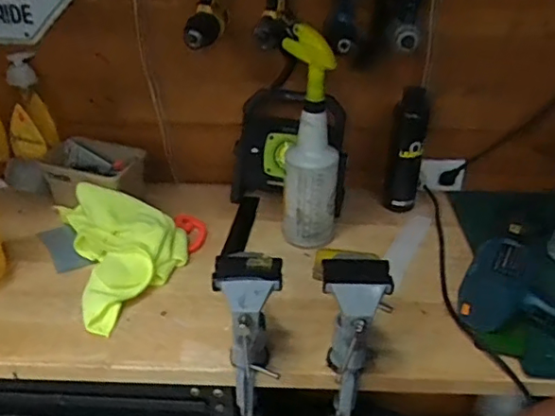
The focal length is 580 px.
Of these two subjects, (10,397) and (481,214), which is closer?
(10,397)

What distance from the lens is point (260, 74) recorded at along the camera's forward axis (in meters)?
0.953

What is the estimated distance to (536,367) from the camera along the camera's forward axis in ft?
2.411

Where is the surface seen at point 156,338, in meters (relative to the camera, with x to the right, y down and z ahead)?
(-0.161, 0.173, 0.772)

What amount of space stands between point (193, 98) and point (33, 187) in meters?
0.345

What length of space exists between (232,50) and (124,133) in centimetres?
28.4

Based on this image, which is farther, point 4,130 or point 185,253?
point 4,130

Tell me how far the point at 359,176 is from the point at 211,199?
27.4 cm

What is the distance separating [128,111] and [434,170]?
0.581 metres

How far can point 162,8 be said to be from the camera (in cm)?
89.8

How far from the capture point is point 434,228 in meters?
0.979

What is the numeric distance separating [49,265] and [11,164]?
28.8 centimetres

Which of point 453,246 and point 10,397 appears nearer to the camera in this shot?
point 10,397

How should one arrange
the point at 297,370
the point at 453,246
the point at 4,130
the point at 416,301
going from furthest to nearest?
1. the point at 4,130
2. the point at 453,246
3. the point at 416,301
4. the point at 297,370

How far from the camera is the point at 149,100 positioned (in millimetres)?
1082

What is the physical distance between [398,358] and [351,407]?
85 millimetres

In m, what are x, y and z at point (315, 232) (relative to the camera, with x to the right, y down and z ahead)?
(0.060, 0.038, 0.918)

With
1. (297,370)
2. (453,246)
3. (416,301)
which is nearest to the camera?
(297,370)

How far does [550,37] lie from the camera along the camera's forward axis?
3.067 feet

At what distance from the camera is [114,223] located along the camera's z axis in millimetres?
894

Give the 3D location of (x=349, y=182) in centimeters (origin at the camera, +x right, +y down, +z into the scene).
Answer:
(13.1, -4.6, 106.0)

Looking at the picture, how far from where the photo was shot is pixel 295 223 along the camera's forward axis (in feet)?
3.009

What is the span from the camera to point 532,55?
97.5 centimetres
